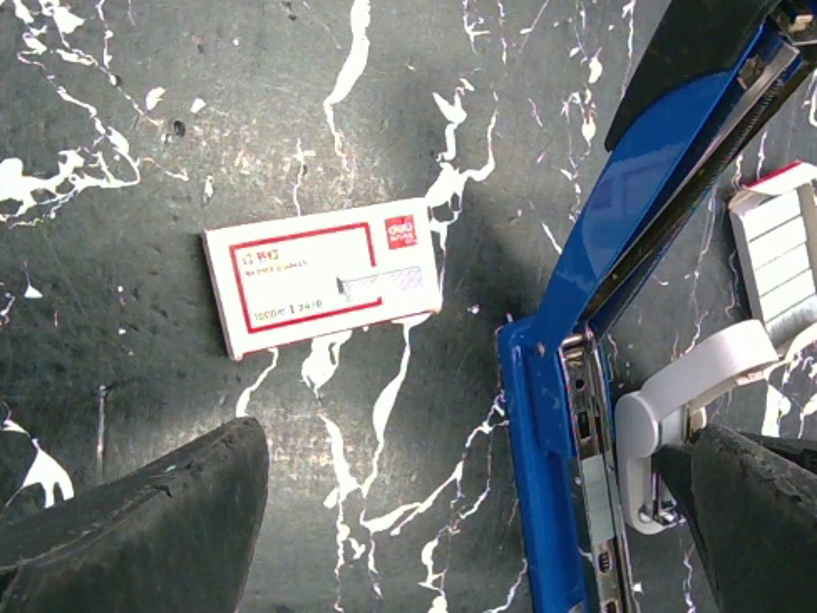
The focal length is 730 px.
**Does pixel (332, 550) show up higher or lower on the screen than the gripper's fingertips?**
lower

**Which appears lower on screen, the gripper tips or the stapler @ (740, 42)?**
the gripper tips

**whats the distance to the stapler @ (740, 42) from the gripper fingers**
approx. 9.7 centimetres

